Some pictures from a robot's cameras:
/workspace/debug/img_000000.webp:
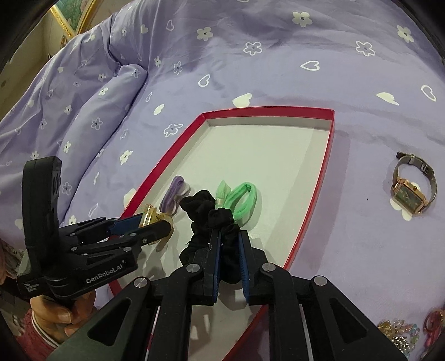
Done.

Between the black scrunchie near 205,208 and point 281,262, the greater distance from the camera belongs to the black scrunchie near 205,208.
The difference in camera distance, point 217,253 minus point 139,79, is -401 mm.
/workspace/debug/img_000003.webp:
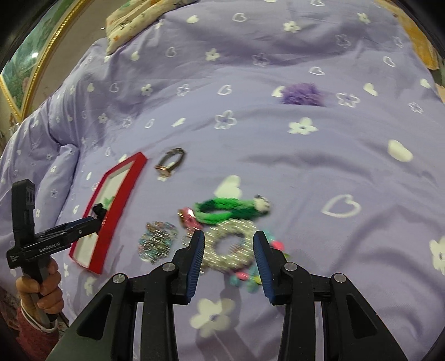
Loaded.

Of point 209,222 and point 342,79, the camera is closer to point 209,222.
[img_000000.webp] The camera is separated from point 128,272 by 106 mm.
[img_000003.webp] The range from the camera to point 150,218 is 251 mm.
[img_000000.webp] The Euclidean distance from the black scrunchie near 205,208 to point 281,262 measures 75 mm.
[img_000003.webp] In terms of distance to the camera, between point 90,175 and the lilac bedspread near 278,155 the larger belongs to point 90,175.
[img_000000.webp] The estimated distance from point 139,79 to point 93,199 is 480 mm.
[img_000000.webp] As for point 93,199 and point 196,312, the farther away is point 93,199.
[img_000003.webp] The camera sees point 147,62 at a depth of 410 mm.
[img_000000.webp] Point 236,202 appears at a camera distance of 161 mm.
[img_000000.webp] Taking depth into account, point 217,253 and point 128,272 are 77 mm apart.
